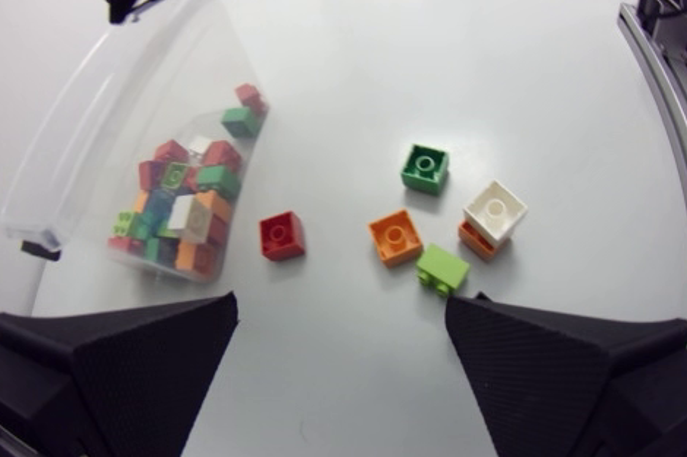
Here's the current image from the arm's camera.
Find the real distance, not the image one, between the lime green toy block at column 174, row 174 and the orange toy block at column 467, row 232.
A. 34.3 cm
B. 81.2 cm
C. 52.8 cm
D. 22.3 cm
D. 22.3 cm
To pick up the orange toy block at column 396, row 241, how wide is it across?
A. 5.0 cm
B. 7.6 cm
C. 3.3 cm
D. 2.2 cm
C. 3.3 cm
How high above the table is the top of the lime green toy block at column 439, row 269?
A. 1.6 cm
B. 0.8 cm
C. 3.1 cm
C. 3.1 cm
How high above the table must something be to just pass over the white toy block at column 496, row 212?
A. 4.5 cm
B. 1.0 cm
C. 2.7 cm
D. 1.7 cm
A. 4.5 cm
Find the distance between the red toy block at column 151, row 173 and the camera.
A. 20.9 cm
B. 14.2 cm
A. 20.9 cm
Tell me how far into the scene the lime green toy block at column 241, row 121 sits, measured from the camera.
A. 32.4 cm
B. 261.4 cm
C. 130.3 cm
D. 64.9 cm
A. 32.4 cm
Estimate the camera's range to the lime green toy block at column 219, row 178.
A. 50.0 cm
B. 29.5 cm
B. 29.5 cm
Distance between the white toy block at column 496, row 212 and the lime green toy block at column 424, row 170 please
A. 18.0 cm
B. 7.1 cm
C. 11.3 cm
B. 7.1 cm
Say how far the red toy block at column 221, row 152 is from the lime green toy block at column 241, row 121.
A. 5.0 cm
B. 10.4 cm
A. 5.0 cm
